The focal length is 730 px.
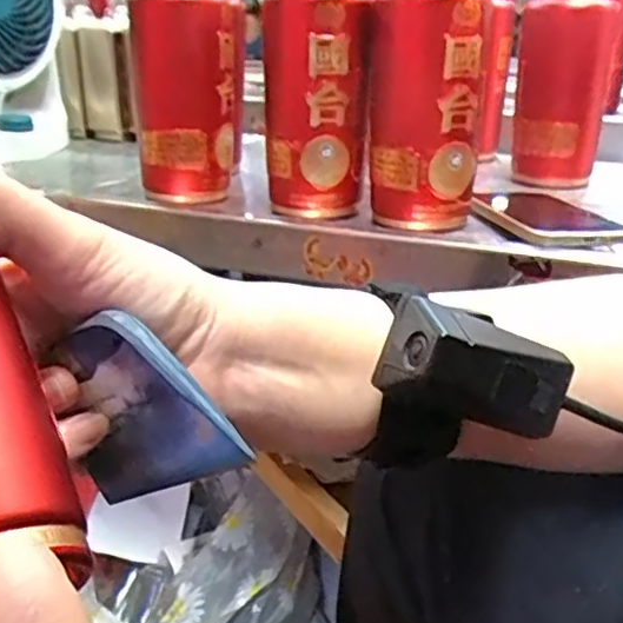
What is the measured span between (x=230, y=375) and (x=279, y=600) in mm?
601

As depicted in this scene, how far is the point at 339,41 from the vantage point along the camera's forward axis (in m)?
0.530

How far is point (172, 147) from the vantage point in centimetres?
60.7

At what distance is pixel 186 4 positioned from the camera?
601mm

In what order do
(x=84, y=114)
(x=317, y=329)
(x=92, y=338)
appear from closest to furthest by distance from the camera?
1. (x=92, y=338)
2. (x=317, y=329)
3. (x=84, y=114)

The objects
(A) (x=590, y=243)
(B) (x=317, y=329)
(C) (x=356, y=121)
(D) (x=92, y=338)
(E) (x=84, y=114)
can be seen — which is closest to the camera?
(D) (x=92, y=338)

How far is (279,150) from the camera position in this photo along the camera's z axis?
0.567 meters

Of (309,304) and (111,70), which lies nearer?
(309,304)

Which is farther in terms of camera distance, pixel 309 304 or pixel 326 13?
pixel 326 13

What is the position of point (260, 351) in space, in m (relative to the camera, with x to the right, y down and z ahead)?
(-0.017, 0.014, 0.250)

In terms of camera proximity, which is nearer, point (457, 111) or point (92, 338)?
point (92, 338)

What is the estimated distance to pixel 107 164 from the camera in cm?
87.4

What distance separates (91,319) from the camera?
219 millimetres

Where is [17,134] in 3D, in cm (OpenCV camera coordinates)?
(-31.1, -18.6, 77.2)

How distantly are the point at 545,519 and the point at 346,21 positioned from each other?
1.230 ft

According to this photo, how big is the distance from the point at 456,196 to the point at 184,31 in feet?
0.862

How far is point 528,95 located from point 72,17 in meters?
0.629

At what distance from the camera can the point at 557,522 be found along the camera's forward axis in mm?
316

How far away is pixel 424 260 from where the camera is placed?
51.8 cm

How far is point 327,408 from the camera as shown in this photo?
260 millimetres

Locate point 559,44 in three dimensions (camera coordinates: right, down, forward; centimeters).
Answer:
(22.7, -24.4, 66.4)

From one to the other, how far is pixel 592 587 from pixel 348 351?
0.499 ft

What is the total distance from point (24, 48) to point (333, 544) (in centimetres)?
63.9
